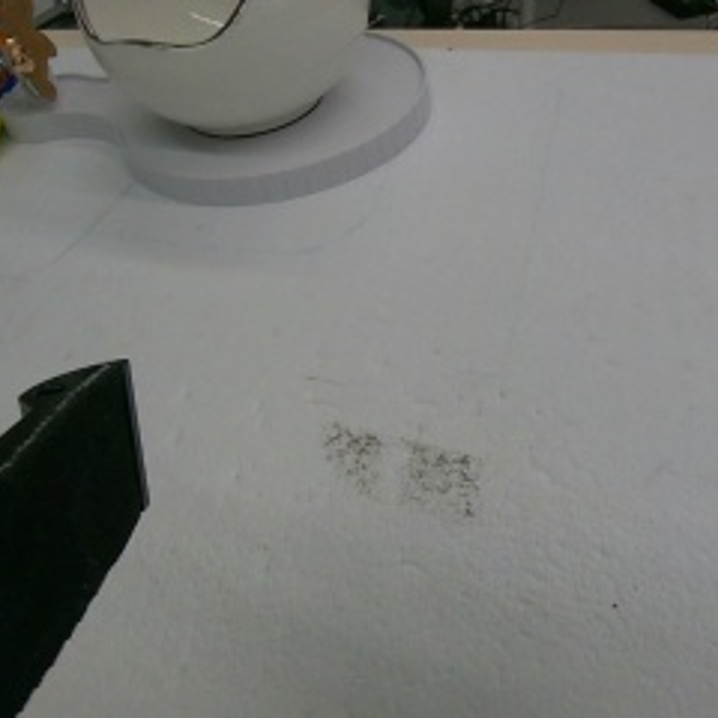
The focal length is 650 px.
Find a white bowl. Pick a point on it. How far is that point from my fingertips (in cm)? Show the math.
Where the fingertips would meet: pixel (430, 408), depth ≈ 11.2 cm
White bowl: pixel (228, 64), depth ≈ 26.8 cm
Forward = object depth - fingertip depth = 26.8 - 11.2 = 15.6 cm
Right of the fingertips ≈ -7.1 cm
Down from the fingertips ≈ -13.1 cm
Straight-line distance = sqrt(forward^2 + right^2 + down^2) = sqrt(15.6^2 + (-7.1)^2 + (-13.1)^2) = 21.6 cm
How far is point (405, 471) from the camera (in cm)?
19.5
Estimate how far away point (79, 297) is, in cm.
27.0
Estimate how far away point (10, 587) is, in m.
0.07
